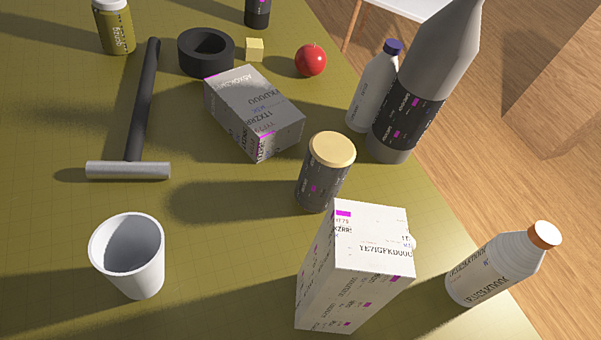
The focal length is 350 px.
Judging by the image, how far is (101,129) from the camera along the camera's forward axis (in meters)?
0.57

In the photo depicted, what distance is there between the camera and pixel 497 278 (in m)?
0.43

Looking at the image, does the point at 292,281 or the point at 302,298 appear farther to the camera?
the point at 292,281

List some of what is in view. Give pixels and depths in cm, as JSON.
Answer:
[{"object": "bottle", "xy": [373, 87], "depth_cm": 60.3}, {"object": "cube", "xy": [254, 49], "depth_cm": 73.5}]

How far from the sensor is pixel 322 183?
1.604ft

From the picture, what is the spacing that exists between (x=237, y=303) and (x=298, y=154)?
0.898 ft

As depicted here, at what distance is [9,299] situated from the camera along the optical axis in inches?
15.79

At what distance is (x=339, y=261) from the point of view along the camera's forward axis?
0.30m

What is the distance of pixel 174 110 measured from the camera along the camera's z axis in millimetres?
628

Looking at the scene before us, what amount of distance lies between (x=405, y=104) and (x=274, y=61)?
0.34 metres

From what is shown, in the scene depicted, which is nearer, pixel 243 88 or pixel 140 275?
pixel 140 275

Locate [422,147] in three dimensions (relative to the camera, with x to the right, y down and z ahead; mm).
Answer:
(611, -112, 1762)

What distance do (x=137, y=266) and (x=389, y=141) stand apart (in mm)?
430

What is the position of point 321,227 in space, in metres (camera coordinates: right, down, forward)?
(0.022, 0.061, 0.372)

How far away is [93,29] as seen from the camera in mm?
724

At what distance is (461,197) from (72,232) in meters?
1.54

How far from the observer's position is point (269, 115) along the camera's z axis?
576 millimetres

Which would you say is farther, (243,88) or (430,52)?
(243,88)
